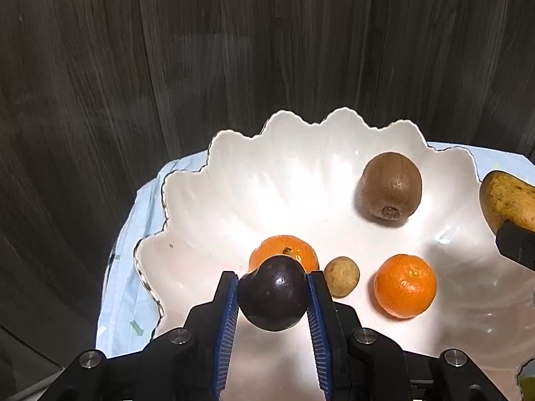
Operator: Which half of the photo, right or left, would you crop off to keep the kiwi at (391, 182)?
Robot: Left.
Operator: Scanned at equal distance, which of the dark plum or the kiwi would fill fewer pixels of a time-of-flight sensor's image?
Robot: The dark plum.
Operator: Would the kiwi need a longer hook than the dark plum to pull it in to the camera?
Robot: Yes.
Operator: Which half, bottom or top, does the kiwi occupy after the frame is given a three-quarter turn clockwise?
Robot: Top.
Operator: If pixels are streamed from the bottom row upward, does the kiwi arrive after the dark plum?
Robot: Yes.
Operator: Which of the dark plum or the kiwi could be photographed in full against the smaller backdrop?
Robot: The dark plum.
